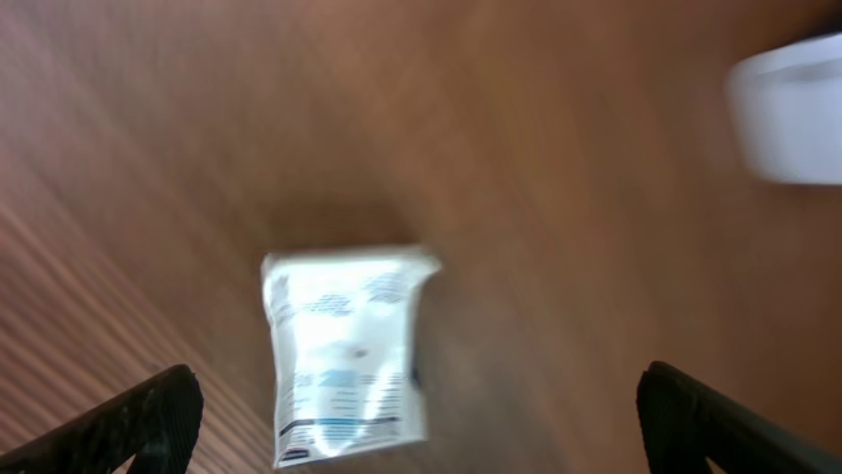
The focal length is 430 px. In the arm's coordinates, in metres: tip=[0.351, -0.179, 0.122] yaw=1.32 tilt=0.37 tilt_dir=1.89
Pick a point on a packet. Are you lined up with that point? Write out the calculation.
Packet: at (340, 296)
Spot straight below the gripper: (337, 237)
Gap right in the picture ≈ -0.004 m
Gap up in the picture ≈ -0.023 m
Picture right, in the arm's axes = (cos(yaw), sin(yaw)) = (cos(1.32), sin(1.32)) = (0.248, 0.969)
Picture up, in the arm's axes = (-sin(yaw), cos(yaw)) = (-0.969, 0.248)
Move = gap right × picture right + gap up × picture up = -0.004 × (0.248, 0.969) + (-0.023) × (-0.969, 0.248) = (0.021, -0.010) m
Goal = tip + move = (0.351, -0.179) + (0.021, -0.010) = (0.372, -0.189) m
Length of the move = √(0.021² + (-0.010)²) = 0.023 m
Lined up (within 0.02 m)? 0.023 ≥ 0.02, so no
